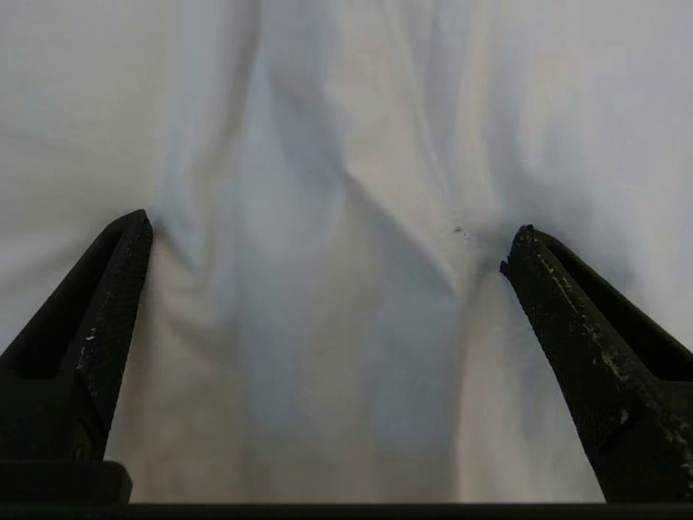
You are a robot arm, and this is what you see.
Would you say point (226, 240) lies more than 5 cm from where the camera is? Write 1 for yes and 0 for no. 1
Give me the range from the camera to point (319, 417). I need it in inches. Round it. Close to 5 in.
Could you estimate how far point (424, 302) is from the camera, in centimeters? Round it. About 13 cm.
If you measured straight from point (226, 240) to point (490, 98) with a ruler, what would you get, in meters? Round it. Somewhere around 0.08 m.
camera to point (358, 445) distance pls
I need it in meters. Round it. Approximately 0.12 m.
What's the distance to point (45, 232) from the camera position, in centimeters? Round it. 11 cm from the camera.
